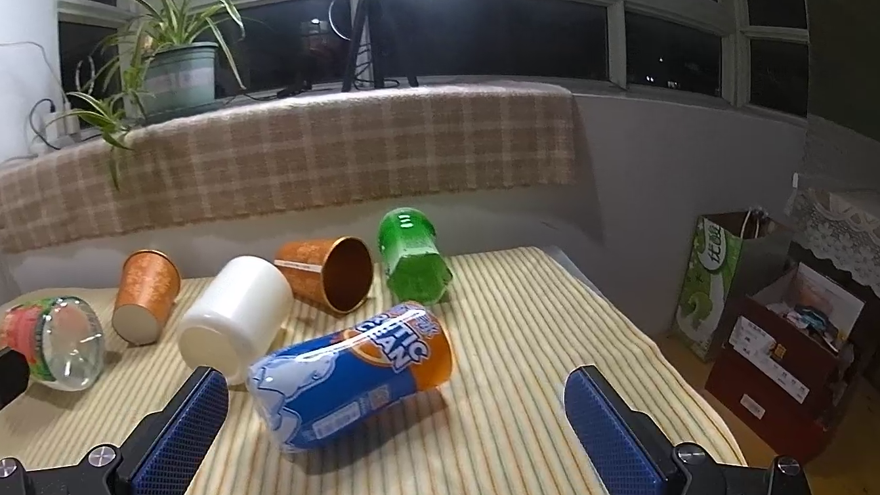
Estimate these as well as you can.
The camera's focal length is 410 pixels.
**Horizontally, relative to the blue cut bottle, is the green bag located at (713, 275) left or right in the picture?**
Right

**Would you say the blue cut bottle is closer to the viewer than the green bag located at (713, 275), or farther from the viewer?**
Closer

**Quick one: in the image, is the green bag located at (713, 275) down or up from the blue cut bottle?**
Up

